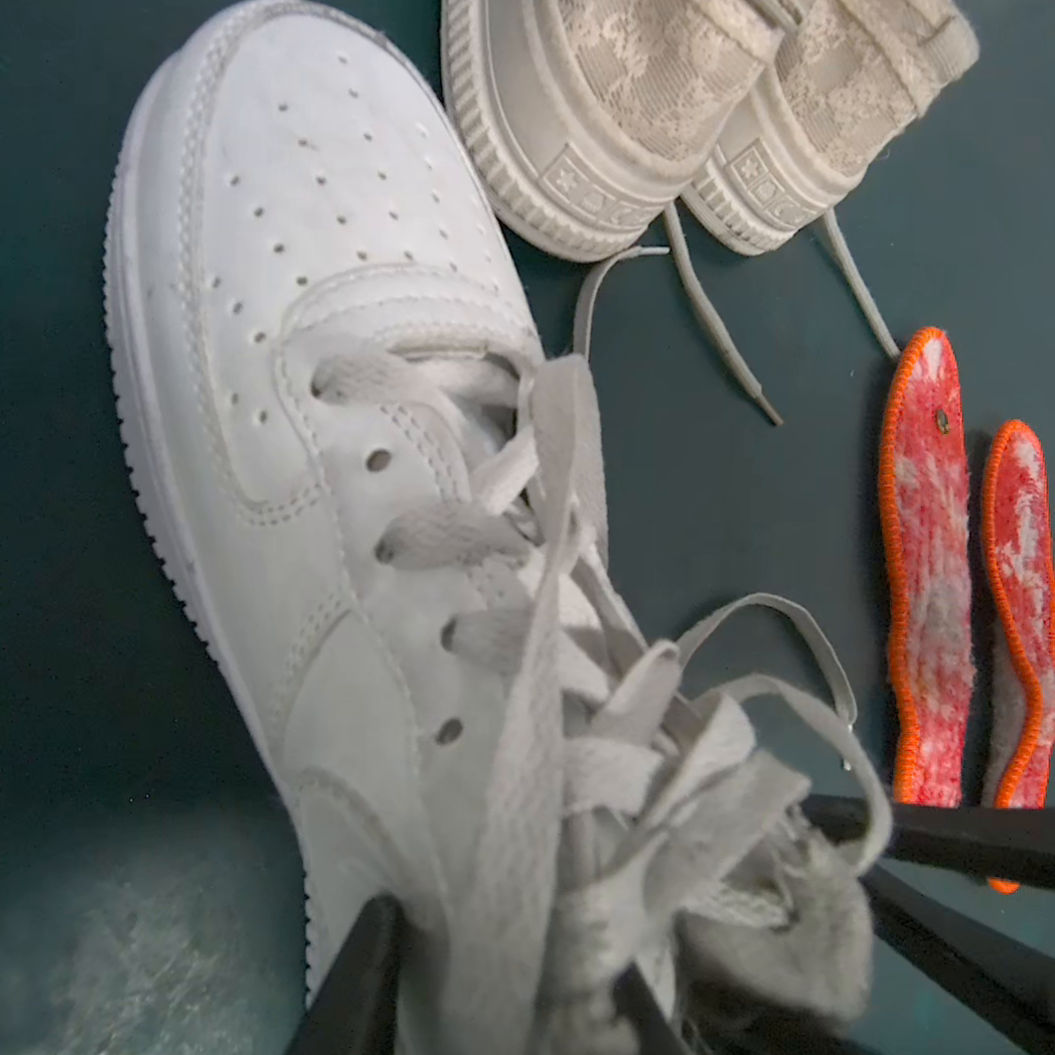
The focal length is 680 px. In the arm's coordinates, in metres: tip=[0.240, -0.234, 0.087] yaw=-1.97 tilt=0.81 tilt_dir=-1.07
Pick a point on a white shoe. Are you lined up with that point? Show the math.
White shoe: at (597, 72)
Spot straight below the gripper: (308, 833)
Gap right in the image ≈ 0.054 m
Gap up in the image ≈ 0.176 m
Image right, in the arm's axes = (cos(yaw), sin(yaw)) = (cos(-1.97), sin(-1.97)) = (-0.389, -0.921)
Image up, in the arm's axes = (-sin(yaw), cos(yaw)) = (0.921, -0.389)
Move = gap right × image right + gap up × image up = 0.054 × (-0.389, -0.921) + 0.176 × (0.921, -0.389) = (0.141, -0.118) m
Goal = tip + move = (0.240, -0.234) + (0.141, -0.118) = (0.381, -0.352) m
Distance to move = √(0.141² + (-0.118)²) = 0.184 m
Lined up (within 0.02 m)? 0.184 ≥ 0.02, so no
